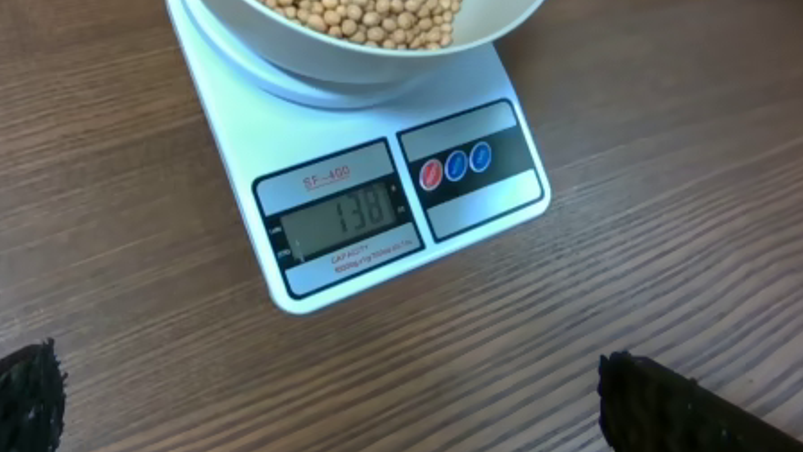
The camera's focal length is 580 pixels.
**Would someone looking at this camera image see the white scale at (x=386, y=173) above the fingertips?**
Yep.

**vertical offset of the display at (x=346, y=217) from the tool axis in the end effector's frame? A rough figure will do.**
The gripper's vertical error to the display at (x=346, y=217), expressed in its own frame, is 6 cm down.

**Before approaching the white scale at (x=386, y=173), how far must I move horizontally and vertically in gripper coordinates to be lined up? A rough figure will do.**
The alignment correction needed for the white scale at (x=386, y=173) in the gripper frame is 2 cm right and 5 cm down.

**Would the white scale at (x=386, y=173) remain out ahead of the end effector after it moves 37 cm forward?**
Nope

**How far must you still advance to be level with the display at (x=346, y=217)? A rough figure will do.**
The remaining forward travel before the fingers are even with the display at (x=346, y=217) is 16 cm.

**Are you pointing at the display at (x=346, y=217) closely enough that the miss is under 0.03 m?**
Nope

